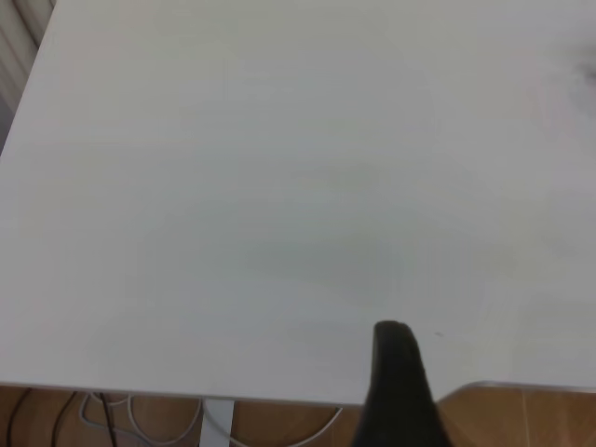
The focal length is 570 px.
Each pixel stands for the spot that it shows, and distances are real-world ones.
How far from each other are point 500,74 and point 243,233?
318mm

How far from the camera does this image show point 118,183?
54.3 centimetres

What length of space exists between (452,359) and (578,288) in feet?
0.427

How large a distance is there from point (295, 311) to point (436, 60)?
1.029 ft

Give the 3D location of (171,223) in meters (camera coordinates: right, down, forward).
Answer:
(-0.121, -0.007, 0.523)

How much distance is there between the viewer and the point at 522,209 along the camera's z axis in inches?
20.75

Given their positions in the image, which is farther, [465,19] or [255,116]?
[465,19]

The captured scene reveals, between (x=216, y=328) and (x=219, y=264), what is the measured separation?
5.8 cm

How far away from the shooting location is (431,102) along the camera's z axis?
0.583 metres

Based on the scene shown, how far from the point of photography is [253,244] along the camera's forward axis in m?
0.513

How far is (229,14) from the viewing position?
2.098 ft

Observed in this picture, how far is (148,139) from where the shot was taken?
566 mm

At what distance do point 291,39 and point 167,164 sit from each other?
200mm

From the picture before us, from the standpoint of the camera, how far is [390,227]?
0.520 m

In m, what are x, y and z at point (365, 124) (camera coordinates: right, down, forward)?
(0.061, -0.106, 0.572)

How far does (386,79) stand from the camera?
597mm

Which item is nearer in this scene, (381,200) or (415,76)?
(381,200)

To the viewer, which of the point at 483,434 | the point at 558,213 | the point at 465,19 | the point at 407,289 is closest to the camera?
the point at 407,289

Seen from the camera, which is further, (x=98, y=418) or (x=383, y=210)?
(x=98, y=418)

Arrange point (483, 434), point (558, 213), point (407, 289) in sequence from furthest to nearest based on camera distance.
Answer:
point (483, 434)
point (558, 213)
point (407, 289)

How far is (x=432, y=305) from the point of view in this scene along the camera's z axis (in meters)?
0.486

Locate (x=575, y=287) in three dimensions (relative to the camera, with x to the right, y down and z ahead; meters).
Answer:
(0.231, 0.049, 0.492)

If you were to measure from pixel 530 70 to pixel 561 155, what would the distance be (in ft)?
0.352
